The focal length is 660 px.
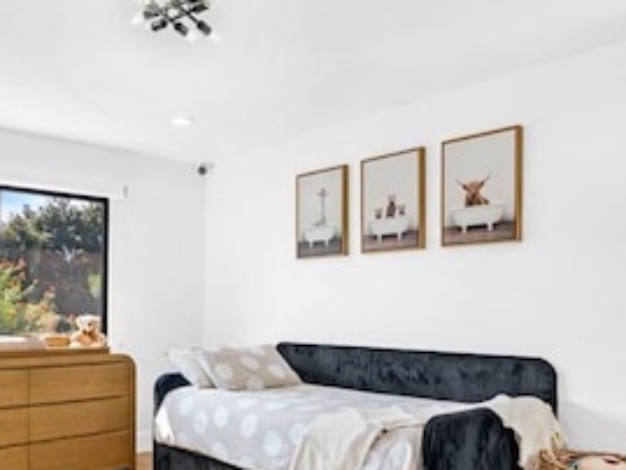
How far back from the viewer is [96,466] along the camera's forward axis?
391 cm

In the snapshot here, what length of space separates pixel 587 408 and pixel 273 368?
5.92 ft

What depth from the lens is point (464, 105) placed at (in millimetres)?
3778

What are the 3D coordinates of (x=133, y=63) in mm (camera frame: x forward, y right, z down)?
(3235, -878, -807)

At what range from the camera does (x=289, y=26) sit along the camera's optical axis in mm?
2933

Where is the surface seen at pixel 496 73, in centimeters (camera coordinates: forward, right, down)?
(358, 90, -78)

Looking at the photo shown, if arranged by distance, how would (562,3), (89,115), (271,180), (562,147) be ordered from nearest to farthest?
(562,3) < (562,147) < (89,115) < (271,180)

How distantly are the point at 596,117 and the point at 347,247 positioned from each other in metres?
1.59

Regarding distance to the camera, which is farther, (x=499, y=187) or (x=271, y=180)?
(x=271, y=180)

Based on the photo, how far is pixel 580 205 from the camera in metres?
3.26

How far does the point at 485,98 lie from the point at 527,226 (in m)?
0.73

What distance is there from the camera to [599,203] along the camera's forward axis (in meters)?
3.20

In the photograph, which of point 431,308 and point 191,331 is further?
point 191,331

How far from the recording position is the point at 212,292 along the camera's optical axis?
207 inches

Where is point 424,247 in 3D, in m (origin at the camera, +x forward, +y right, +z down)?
(3.88, 0.62, 0.10)

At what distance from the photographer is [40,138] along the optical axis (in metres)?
4.44

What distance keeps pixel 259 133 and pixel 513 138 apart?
1760 millimetres

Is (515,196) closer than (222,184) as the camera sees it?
Yes

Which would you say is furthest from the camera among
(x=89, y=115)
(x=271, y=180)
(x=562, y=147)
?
(x=271, y=180)

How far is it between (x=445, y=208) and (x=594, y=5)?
4.08ft

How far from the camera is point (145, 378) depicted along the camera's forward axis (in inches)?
191

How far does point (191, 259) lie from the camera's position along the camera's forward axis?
5266mm

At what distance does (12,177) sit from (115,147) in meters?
0.82
